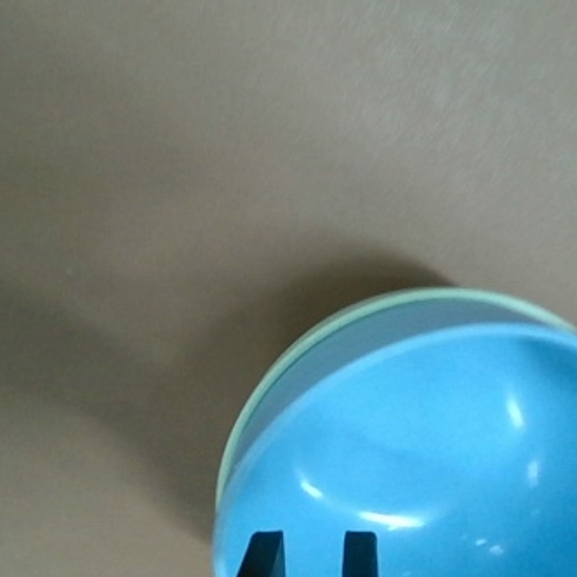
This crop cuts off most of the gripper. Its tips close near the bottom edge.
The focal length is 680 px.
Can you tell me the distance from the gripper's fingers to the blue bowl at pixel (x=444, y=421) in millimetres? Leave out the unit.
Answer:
97
